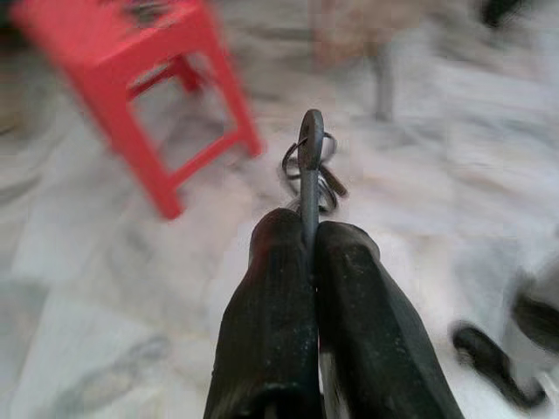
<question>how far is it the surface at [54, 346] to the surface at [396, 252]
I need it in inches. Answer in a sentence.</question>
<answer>My estimate is 32.9 inches.</answer>
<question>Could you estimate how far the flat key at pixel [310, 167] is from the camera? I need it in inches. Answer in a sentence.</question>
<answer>I'd say 3.8 inches.</answer>
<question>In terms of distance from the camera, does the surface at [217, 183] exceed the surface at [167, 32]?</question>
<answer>Yes</answer>
